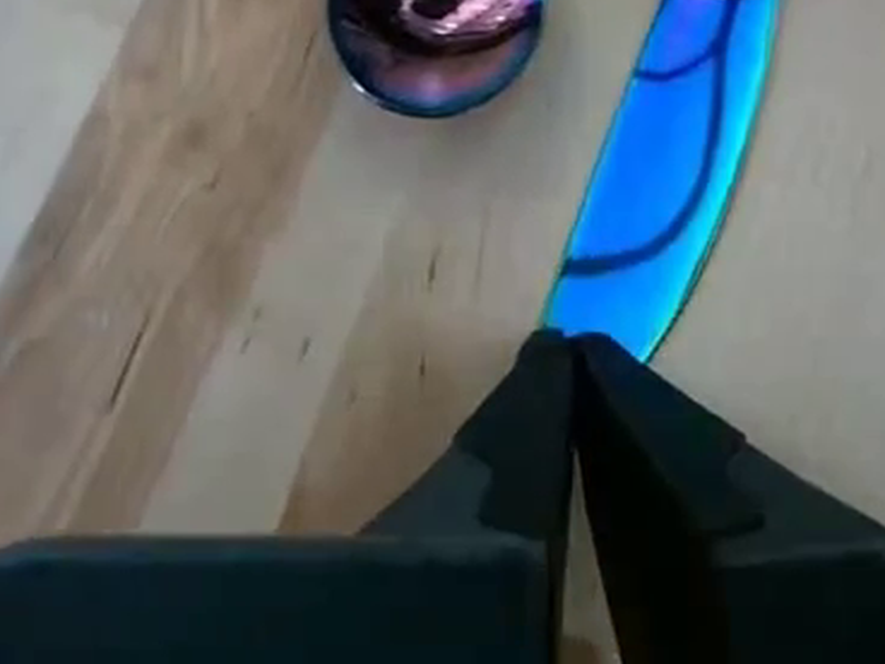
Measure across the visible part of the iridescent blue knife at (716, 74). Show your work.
Real size ~ 1.9 cm
Endpoints: (642, 46), (761, 91)
Size in the image = sqrt((761 - 642)**2 + (91 - 46)**2) = 127 px
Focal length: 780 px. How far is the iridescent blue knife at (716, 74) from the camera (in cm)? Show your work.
Distance from the camera = focal length * real size / size in the image = 780 * 1.9 / 127 = 11.7 cm
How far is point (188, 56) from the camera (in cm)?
10.7
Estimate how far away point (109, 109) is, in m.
0.105
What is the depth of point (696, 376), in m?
0.109
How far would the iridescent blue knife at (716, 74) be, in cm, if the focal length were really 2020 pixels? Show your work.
Distance from the camera = focal length * real size / size in the image = 2020 * 1.9 / 127 = 30.2 cm
